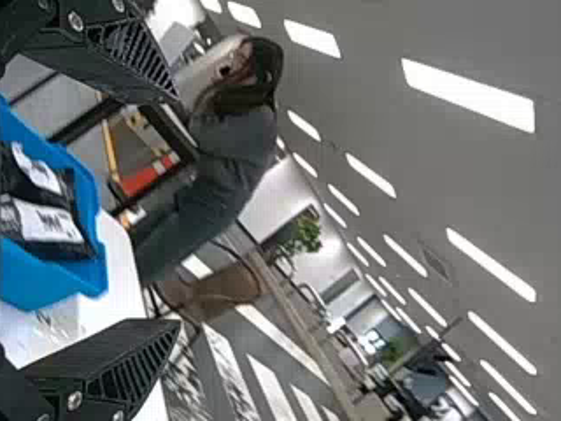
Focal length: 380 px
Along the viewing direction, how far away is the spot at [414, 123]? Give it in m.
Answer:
3.660
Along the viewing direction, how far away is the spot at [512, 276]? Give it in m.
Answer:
3.773
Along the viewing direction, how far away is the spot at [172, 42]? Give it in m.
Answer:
1.416
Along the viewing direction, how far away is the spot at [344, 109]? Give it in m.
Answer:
4.967
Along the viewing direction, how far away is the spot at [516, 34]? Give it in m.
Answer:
2.063
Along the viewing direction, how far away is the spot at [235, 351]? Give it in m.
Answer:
3.577
